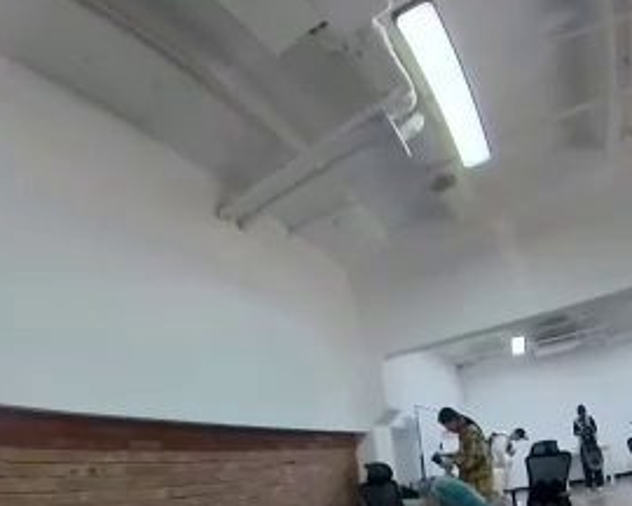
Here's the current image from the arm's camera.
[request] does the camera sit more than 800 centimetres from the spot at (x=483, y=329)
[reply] No
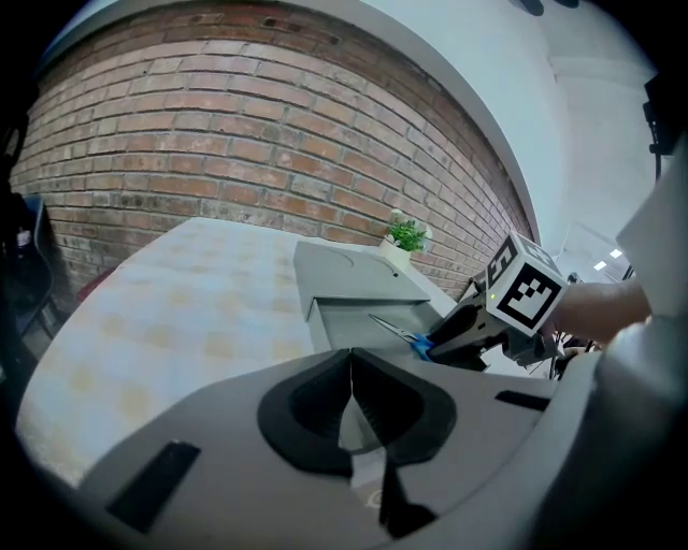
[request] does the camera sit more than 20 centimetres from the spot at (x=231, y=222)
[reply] Yes
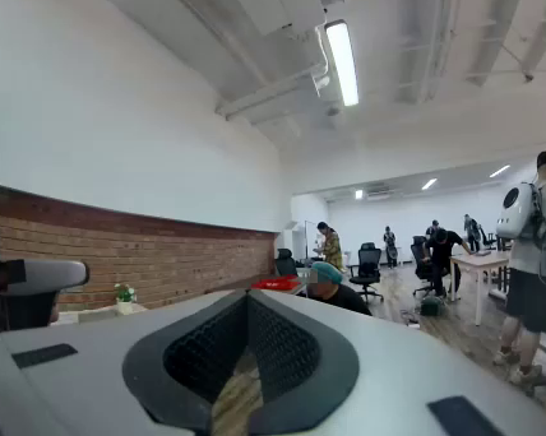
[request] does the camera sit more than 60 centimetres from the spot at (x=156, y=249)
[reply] Yes
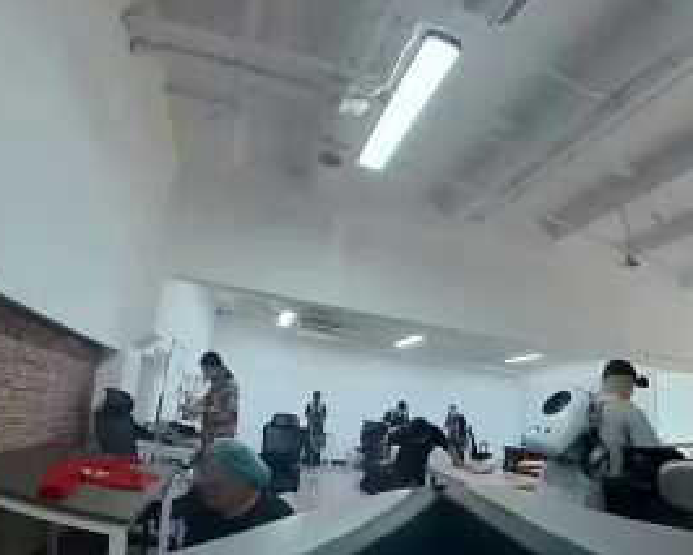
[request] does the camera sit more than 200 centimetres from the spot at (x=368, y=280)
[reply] Yes
